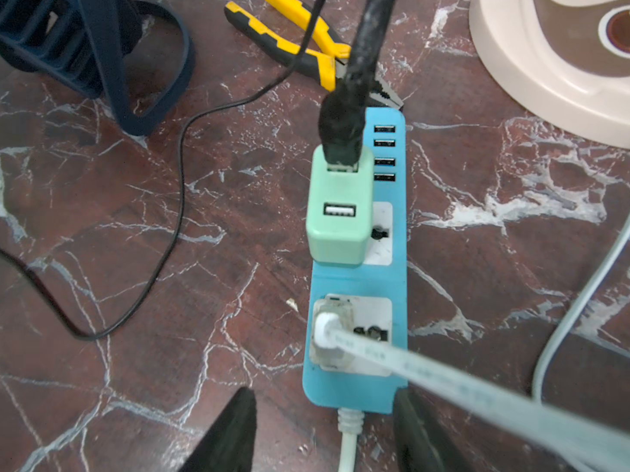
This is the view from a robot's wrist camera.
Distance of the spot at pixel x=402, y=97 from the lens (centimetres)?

22.0 centimetres

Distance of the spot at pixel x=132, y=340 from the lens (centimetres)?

18.3 centimetres

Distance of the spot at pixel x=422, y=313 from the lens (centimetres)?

17.0 centimetres

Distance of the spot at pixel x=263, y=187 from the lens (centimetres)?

20.8 centimetres

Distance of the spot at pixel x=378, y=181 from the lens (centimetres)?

16.6 centimetres

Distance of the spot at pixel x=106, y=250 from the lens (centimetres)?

20.5 centimetres

